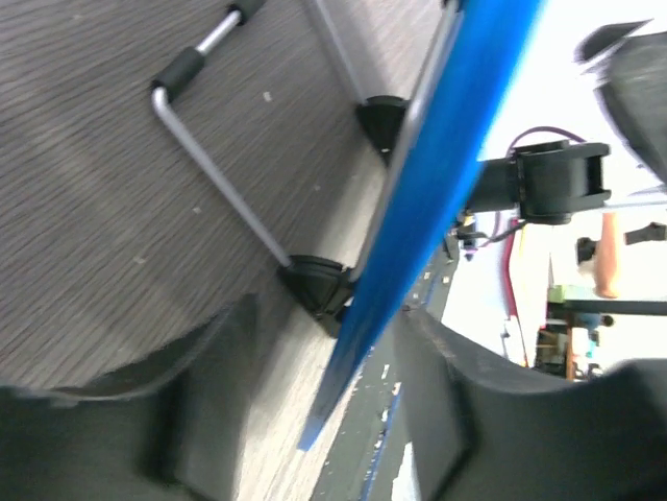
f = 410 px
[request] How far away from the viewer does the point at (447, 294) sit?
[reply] 46 centimetres.
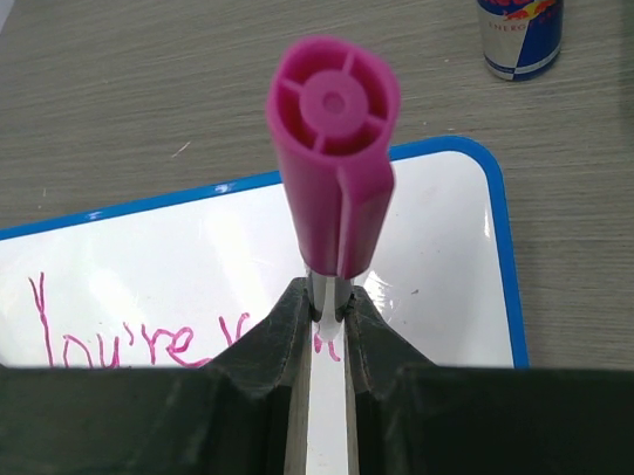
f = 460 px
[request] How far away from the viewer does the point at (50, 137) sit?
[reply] 54 centimetres.
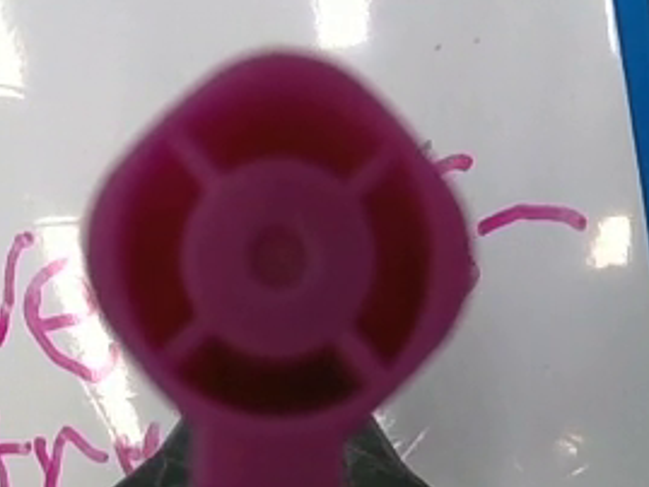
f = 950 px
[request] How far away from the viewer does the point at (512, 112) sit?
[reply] 17 centimetres.
